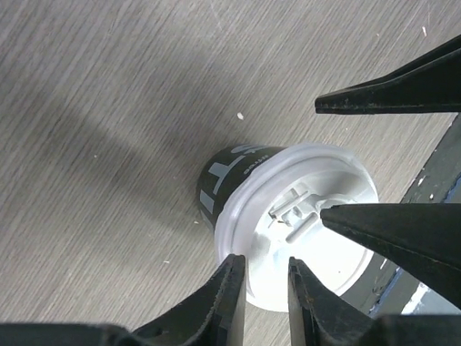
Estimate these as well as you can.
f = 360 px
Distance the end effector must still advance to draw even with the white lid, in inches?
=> 0.7 inches
